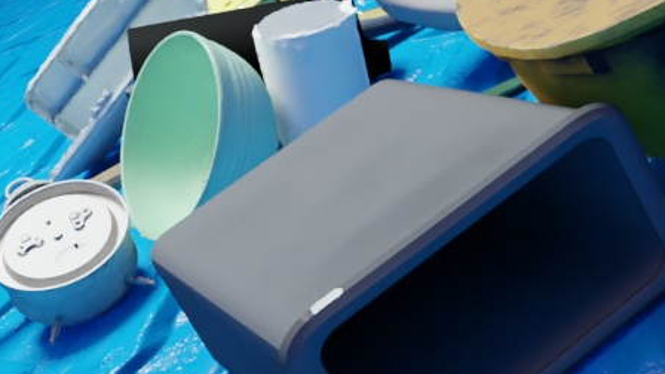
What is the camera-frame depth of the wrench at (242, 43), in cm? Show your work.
Edge pixels: (126, 35), (387, 44)
Real span across the view ≈ 22.2 cm
Span in the image = √((387 - 126)² + (44 - 35)²) = 261 px
Focal length ≈ 1360 px
Depth = focal length · real span / span in the image = 1360 · 22.2 / 261 = 115.7 cm
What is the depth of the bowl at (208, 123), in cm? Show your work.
Edge pixels: (121, 184), (263, 79)
Real span across the view ≈ 12.7 cm
Span in the image = √((263 - 121)² + (184 - 79)²) = 177 px
Depth = focal length · real span / span in the image = 1360 · 12.7 / 177 = 97.6 cm
